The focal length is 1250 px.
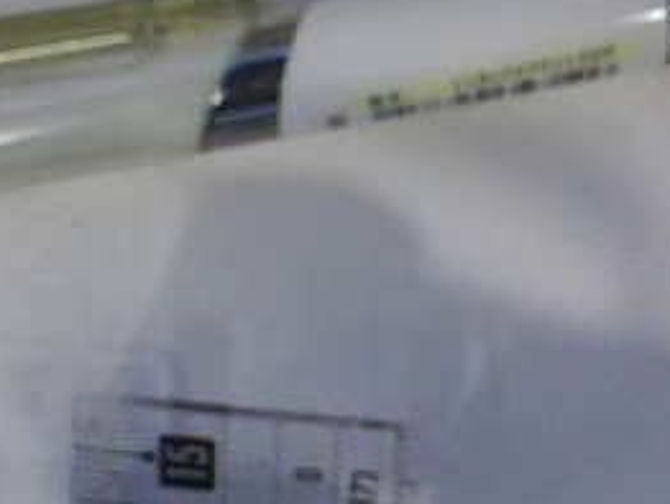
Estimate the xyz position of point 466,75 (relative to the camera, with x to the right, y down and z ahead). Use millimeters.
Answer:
(11, -15, 109)

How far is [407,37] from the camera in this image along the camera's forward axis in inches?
4.28

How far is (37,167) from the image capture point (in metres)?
0.11

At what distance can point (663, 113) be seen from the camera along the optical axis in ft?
0.39

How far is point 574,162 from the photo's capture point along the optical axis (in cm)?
11.9

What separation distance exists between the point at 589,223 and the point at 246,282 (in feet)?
0.11

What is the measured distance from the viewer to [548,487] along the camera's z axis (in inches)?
4.91

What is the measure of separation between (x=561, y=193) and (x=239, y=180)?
30mm

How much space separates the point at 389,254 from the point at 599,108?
2.3 centimetres

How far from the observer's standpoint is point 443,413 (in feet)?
0.41

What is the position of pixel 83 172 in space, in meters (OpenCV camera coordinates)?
(-0.023, -0.007, 0.113)

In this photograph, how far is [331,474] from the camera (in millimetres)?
105

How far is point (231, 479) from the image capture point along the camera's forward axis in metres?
0.11

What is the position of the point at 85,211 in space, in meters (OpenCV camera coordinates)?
(-0.024, -0.004, 0.120)

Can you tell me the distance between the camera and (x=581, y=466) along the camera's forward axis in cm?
12.4

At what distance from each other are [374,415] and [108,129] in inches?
1.51

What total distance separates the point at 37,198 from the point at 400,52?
0.124ft

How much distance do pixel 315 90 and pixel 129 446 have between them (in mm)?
35
